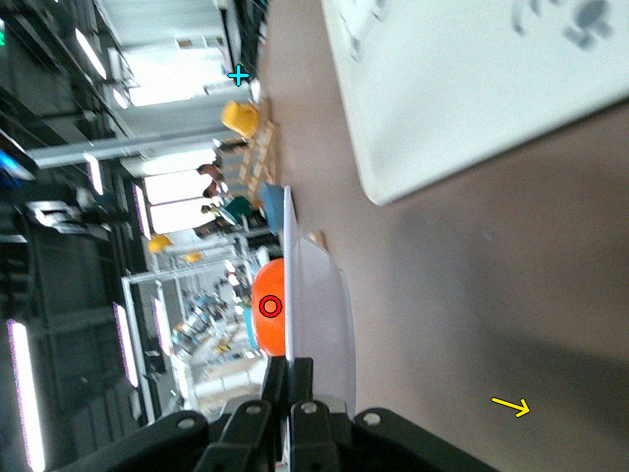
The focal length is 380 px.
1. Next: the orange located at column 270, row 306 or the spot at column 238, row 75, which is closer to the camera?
the orange located at column 270, row 306
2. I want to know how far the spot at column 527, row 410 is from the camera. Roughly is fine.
about 25cm
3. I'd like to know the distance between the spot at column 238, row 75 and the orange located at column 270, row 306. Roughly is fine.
about 113cm
